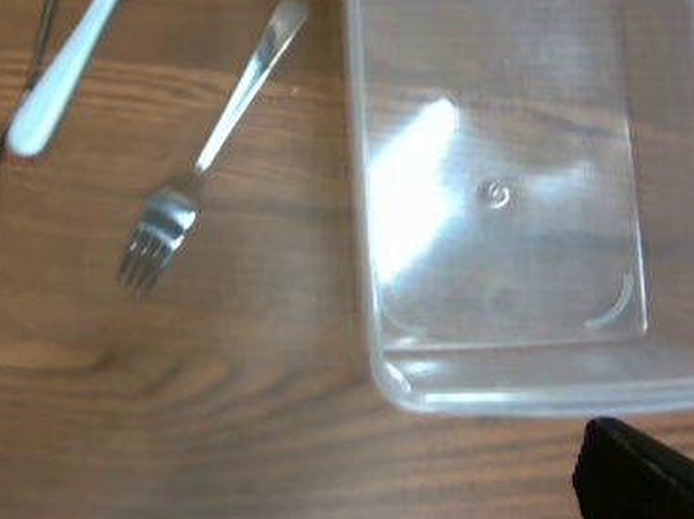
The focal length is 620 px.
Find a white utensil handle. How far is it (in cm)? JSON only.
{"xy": [36, 120], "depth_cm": 33.7}
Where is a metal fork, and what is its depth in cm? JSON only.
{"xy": [171, 211], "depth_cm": 33.7}
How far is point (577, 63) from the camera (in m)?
0.35
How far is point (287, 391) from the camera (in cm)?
33.1
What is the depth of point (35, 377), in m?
0.33
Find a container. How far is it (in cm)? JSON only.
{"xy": [567, 294], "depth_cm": 34.1}
